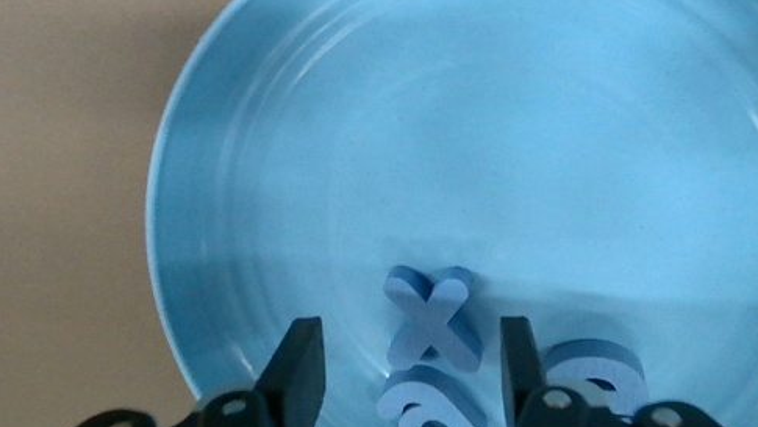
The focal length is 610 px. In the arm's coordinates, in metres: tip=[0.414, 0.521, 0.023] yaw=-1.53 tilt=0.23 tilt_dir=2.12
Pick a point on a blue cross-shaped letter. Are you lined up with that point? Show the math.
Blue cross-shaped letter: pixel (432, 305)
Where the gripper would land: (428, 305)
Gap right in the picture ~ 0.002 m
Gap up in the picture ~ 0.000 m
Picture right, in the arm's axes = (cos(yaw), sin(yaw)) = (cos(-1.53), sin(-1.53)) = (0.041, -0.999)
Picture up, in the arm's axes = (-sin(yaw), cos(yaw)) = (0.999, 0.041)
Move = gap right * picture right + gap up * picture up = 0.002 * (0.041, -0.999) + 0.000 * (0.999, 0.041) = (0.000, -0.002) m
Target = tip + move = (0.414, 0.521) + (0.000, -0.002) = (0.414, 0.519) m
Length of the move = sqrt(0.000**2 + (-0.002)**2) = 0.002 m
Lined up (within 0.02 m)? 0.002 < 0.02, so yes
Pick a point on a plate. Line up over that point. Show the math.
Plate: pixel (546, 89)
Where the gripper would land: (428, 305)
Gap right in the picture ~ 0.034 m
Gap up in the picture ~ 0.066 m
Picture right, in the arm's axes = (cos(yaw), sin(yaw)) = (cos(-1.53), sin(-1.53)) = (0.041, -0.999)
Picture up, in the arm's axes = (-sin(yaw), cos(yaw)) = (0.999, 0.041)
Move = gap right * picture right + gap up * picture up = 0.034 * (0.041, -0.999) + 0.066 * (0.999, 0.041) = (0.067, -0.031) m
Target = tip + move = (0.414, 0.521) + (0.067, -0.031) = (0.481, 0.490) m
Length of the move = sqrt(0.067**2 + (-0.031)**2) = 0.074 m
Lined up to begin with (within 0.02 m)? 0.074 >= 0.02, so no
